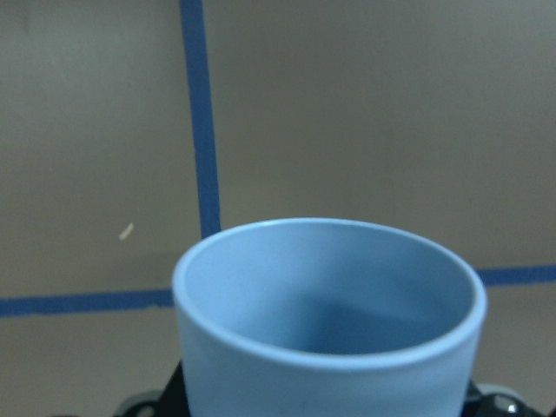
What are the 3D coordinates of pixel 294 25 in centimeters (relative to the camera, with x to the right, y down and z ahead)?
(0.7, -8.6, 18.9)

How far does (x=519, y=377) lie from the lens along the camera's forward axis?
9.00 inches

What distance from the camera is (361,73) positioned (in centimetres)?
19.4

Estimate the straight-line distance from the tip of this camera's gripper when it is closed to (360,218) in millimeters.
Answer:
76

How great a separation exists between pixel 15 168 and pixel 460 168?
218 millimetres

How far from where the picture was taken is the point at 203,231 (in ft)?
0.66

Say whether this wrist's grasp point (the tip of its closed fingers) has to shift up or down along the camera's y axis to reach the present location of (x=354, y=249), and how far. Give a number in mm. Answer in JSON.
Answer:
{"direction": "up", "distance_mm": 44}

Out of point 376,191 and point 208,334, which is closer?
point 208,334

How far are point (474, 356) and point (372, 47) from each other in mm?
175

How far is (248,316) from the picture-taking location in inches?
5.26

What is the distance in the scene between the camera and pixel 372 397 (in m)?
0.09

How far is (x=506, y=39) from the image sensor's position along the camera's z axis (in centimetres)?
19.6

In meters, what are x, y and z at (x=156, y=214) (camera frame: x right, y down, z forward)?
(-0.060, 0.002, 0.199)

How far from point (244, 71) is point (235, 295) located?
0.11 m

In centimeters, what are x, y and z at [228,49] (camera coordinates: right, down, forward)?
(-2.3, -7.5, 18.8)

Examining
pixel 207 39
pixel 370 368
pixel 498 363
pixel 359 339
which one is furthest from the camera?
pixel 498 363

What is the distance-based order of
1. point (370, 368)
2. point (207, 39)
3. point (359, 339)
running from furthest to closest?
point (207, 39), point (359, 339), point (370, 368)

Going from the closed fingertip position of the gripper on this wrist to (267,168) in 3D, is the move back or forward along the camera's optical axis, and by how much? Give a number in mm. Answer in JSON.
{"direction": "forward", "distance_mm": 38}

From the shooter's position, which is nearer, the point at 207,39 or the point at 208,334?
the point at 208,334

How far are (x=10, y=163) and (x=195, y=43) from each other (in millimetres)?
104

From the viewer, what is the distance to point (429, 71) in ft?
0.64

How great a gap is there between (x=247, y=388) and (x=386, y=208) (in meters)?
0.14

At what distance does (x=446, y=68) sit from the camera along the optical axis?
0.20 meters

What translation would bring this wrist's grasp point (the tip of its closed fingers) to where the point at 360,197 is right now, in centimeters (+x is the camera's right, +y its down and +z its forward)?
(2.9, -6.4, 4.4)

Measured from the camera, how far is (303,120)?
0.20m

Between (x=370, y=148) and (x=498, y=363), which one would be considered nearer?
(x=370, y=148)

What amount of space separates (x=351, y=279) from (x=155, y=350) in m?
0.12
